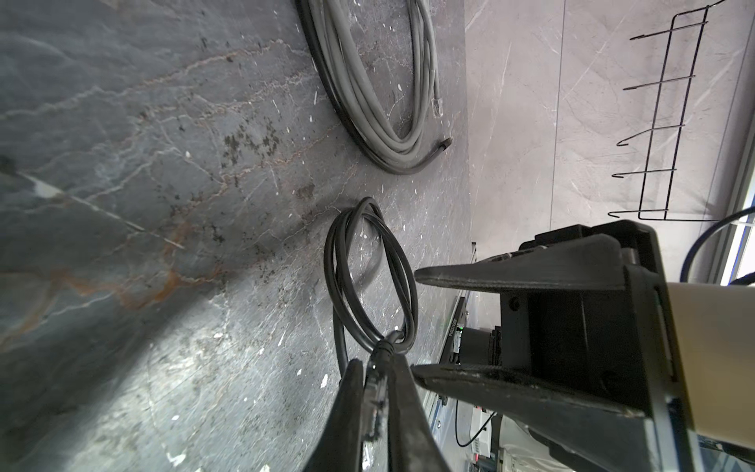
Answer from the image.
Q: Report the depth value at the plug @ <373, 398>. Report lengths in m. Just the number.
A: 0.077
